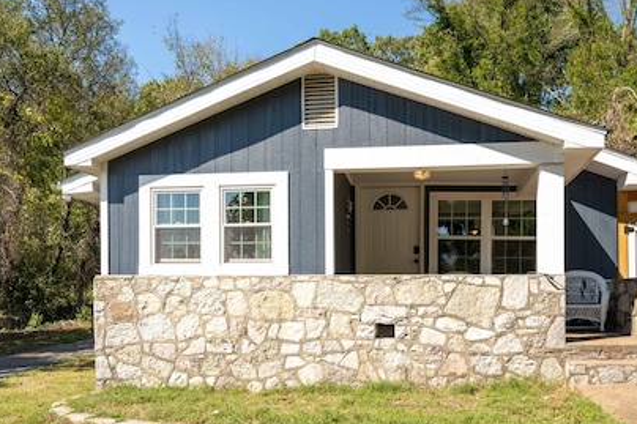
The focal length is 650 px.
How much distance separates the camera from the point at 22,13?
22561 millimetres

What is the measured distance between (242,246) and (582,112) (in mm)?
16585

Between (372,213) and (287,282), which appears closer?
(287,282)

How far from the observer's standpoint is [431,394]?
23.3ft

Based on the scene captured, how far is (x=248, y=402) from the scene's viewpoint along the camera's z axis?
7064 millimetres

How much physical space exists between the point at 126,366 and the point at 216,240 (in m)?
1.89

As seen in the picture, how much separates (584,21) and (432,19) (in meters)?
5.74

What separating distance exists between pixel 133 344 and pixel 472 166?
15.3 ft

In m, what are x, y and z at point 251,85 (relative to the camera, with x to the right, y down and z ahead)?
(-0.81, -1.53, 7.98)

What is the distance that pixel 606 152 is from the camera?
9169 millimetres

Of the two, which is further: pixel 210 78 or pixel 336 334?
pixel 210 78

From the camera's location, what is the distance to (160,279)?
7996mm

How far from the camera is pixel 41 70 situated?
20764 millimetres

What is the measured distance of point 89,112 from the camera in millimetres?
22631

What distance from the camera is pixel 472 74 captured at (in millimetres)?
25492

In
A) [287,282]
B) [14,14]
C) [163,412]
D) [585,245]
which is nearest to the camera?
[163,412]

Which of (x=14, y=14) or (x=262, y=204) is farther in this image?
(x=14, y=14)

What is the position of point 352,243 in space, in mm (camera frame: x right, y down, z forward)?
(571, 531, 10981)

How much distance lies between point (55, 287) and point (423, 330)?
60.1 ft

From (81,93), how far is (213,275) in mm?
16612

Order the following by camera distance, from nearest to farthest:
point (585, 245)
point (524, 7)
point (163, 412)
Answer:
point (163, 412) → point (585, 245) → point (524, 7)

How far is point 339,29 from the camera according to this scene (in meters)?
30.6

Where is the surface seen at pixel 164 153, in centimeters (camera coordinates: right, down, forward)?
(-197, -75, 845)
